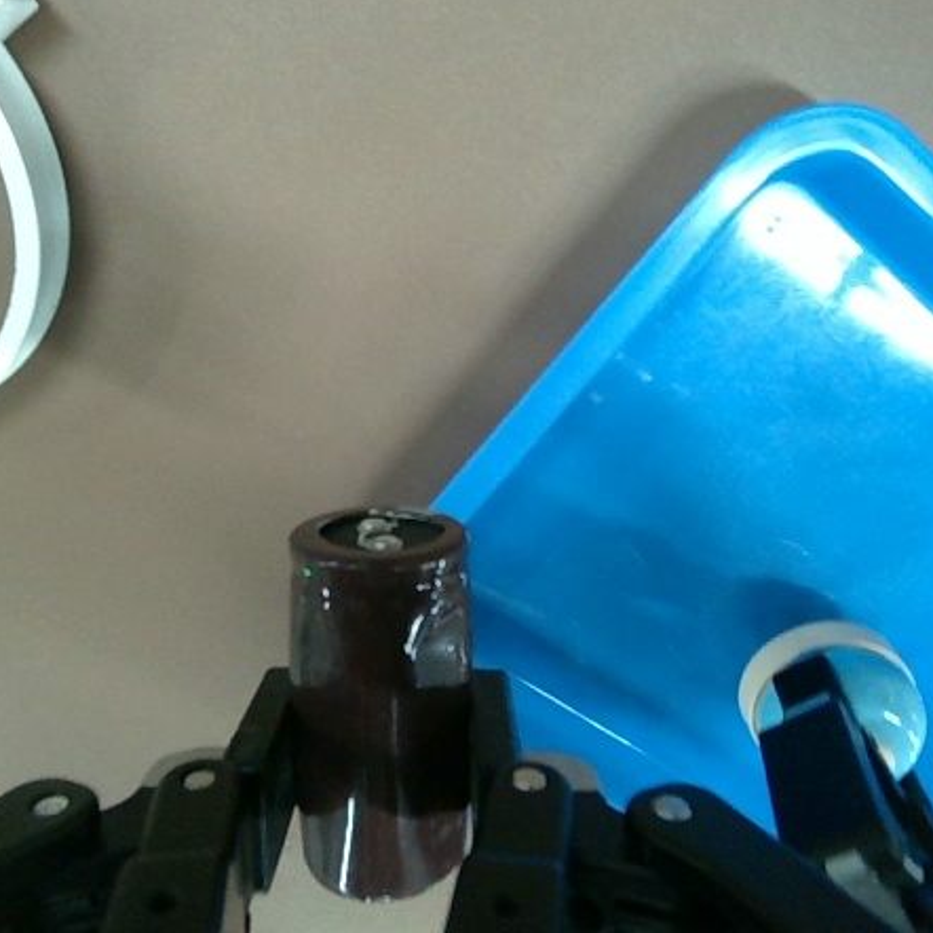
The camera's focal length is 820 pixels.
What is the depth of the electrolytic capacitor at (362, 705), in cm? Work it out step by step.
True size ≈ 2.9 cm
Endpoints: (292, 705), (471, 705)
Apparent size = 471 − 292 = 179 px
Depth = focal length × true size / apparent size = 820 × 2.9 / 179 = 13.3 cm
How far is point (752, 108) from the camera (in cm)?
25.8
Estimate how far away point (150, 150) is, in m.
0.262
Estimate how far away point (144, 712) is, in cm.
35.9
